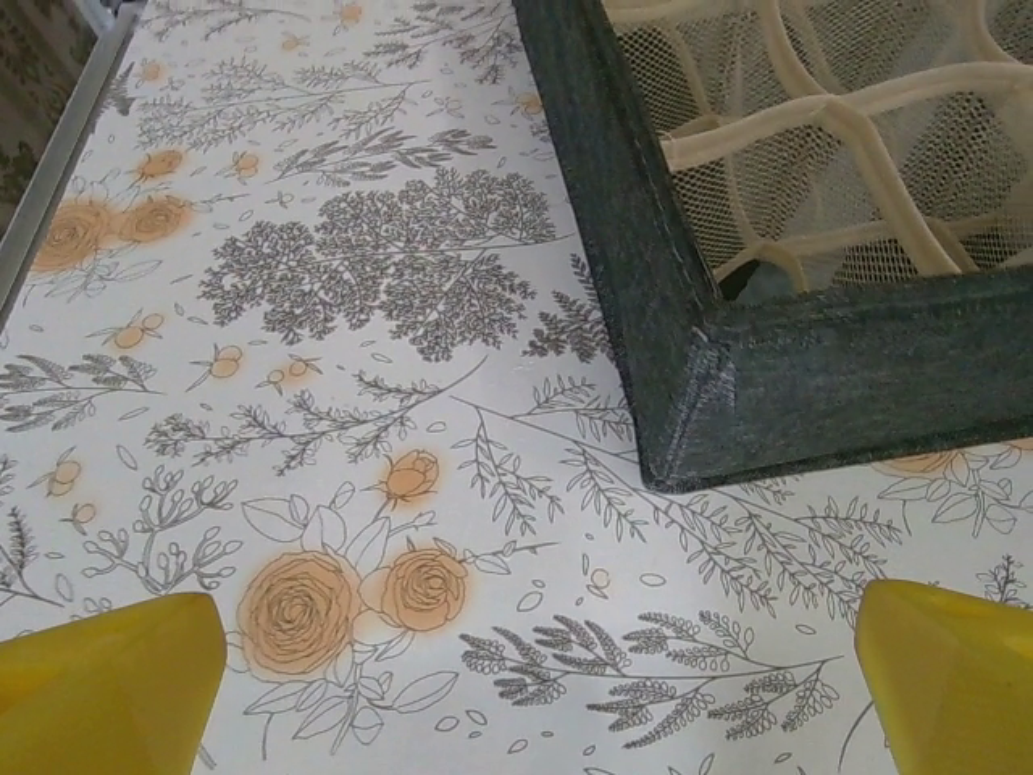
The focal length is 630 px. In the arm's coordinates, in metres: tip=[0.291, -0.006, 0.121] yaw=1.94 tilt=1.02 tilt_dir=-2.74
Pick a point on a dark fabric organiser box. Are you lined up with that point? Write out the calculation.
Dark fabric organiser box: pixel (841, 375)
Where the gripper would land if it went straight down: (551, 701)
Error right in the picture ≈ 0.073 m
Error up in the picture ≈ 0.062 m
Picture right, in the arm's axes = (cos(yaw), sin(yaw)) = (cos(1.94), sin(1.94)) = (-0.361, 0.933)
Picture up, in the arm's axes = (-sin(yaw), cos(yaw)) = (-0.933, -0.361)
Move = error right * picture right + error up * picture up = 0.073 * (-0.361, 0.933) + 0.062 * (-0.933, -0.361) = (-0.084, 0.046) m
Target = tip + move = (0.291, -0.006) + (-0.084, 0.046) = (0.207, 0.040) m
Length of the move = sqrt((-0.084)^2 + 0.046^2) = 0.096 m
Lined up (within 0.02 m)? 0.096 >= 0.02, so no
